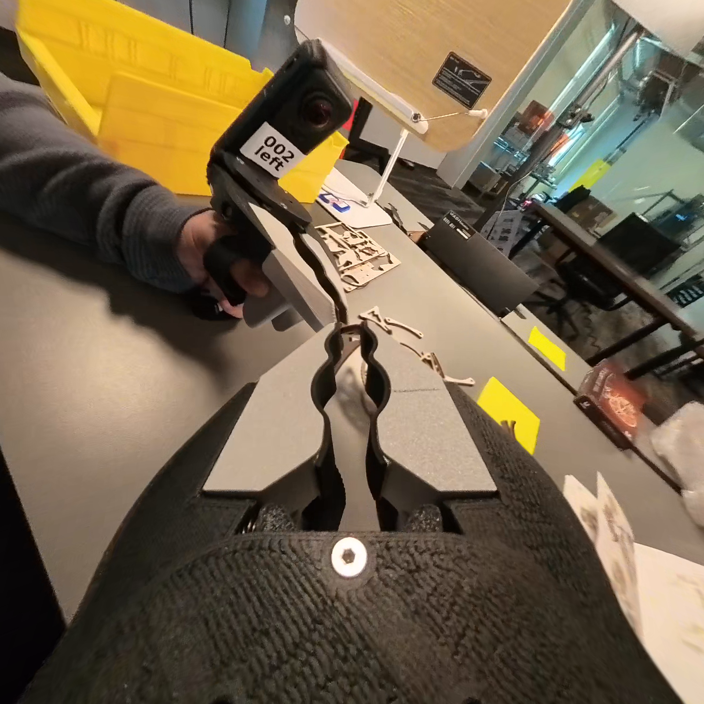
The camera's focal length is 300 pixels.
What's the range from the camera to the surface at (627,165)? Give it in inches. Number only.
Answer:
177.1
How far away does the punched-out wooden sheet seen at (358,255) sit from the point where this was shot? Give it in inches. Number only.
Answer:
16.9
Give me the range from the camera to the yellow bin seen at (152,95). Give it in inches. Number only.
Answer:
9.8
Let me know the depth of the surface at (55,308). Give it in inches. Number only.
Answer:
7.9
